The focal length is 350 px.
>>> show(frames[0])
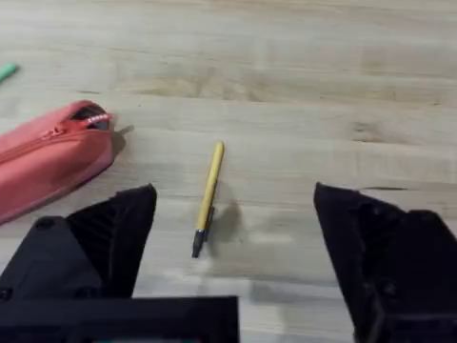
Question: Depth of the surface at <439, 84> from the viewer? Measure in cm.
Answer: 45 cm

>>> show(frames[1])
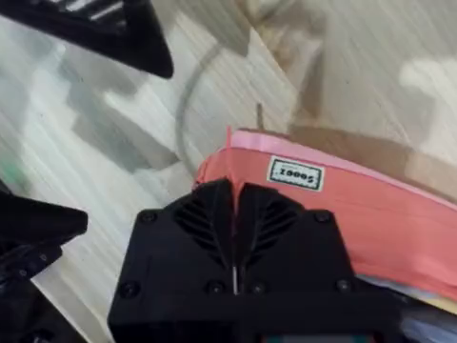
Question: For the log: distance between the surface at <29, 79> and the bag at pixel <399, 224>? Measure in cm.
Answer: 31 cm

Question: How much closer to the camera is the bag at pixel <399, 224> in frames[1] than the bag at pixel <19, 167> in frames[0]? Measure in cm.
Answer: 17 cm

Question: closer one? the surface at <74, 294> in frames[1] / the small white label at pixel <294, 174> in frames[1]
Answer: The small white label at pixel <294, 174> in frames[1]

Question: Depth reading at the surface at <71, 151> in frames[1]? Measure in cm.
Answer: 32 cm

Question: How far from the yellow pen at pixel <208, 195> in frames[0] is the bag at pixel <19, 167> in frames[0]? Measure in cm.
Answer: 21 cm

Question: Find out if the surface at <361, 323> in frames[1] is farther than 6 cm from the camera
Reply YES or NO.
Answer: YES

